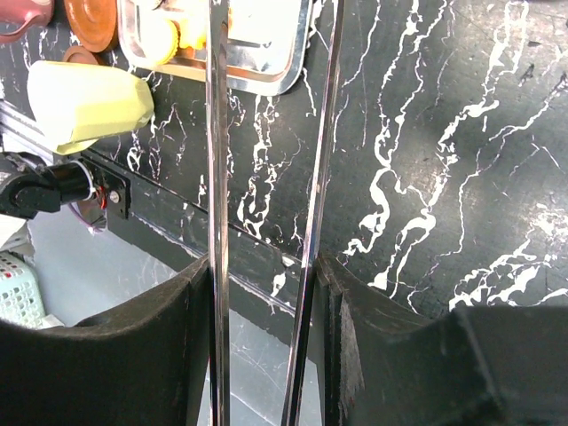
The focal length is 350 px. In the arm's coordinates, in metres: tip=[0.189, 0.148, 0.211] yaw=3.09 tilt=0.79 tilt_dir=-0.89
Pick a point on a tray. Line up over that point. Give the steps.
Tray: at (269, 37)
Going straight down, the gripper lands at: (397, 176)
Gap right in the image ≈ -0.132 m
Gap up in the image ≈ 0.120 m
Image right, in the arm's axes = (cos(yaw), sin(yaw)) = (cos(3.09), sin(3.09)) = (-0.999, 0.052)
Image up, in the arm's axes = (-sin(yaw), cos(yaw)) = (-0.052, -0.999)
Move = gap right · image right + gap up · image up = -0.132 · (-0.999, 0.052) + 0.120 · (-0.052, -0.999) = (0.126, -0.127) m
New position = tip + move = (0.189, 0.148) + (0.126, -0.127) = (0.315, 0.021) m
Distance to move = √(0.126² + (-0.127)²) = 0.179 m
Lined up before moving (within 0.02 m)? 0.179 ≥ 0.02, so no
